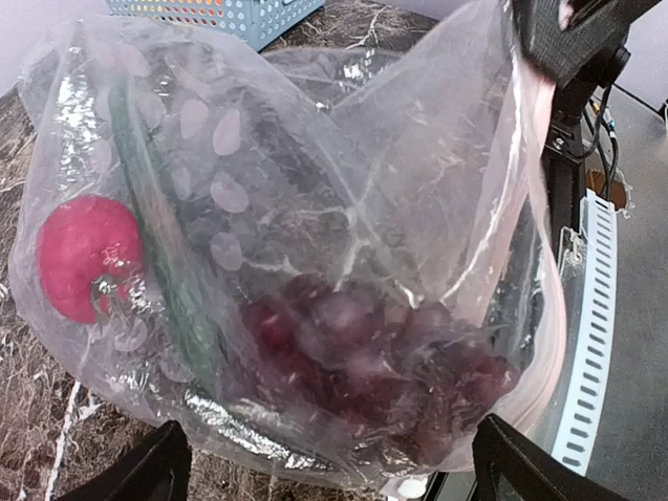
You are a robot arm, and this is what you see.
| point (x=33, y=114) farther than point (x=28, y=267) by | 10.3 cm |
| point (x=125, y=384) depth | 19.5 cm |
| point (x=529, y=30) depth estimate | 7.5 cm |
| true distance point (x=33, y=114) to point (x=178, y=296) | 37.3 cm |
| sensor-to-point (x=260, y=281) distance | 22.9 cm |
